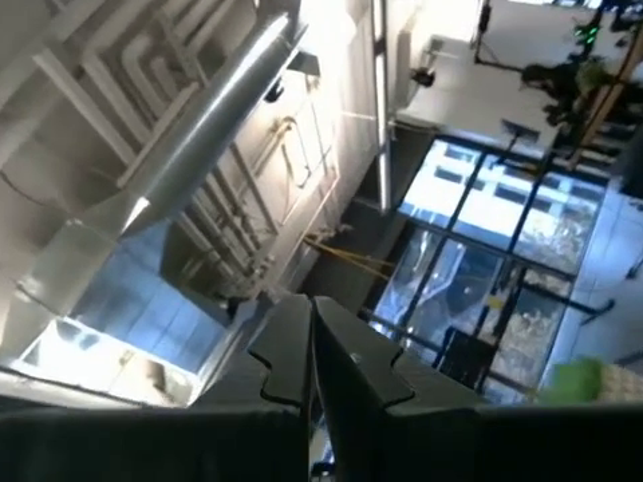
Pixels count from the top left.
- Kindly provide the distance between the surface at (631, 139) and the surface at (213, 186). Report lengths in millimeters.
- 3120 mm
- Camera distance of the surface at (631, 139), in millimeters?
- 3407 mm
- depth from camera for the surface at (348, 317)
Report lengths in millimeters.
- 92 mm
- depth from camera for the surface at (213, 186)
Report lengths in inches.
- 129.9 in
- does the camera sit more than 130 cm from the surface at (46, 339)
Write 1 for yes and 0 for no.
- 1
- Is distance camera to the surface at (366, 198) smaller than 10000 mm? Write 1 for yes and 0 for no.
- 1
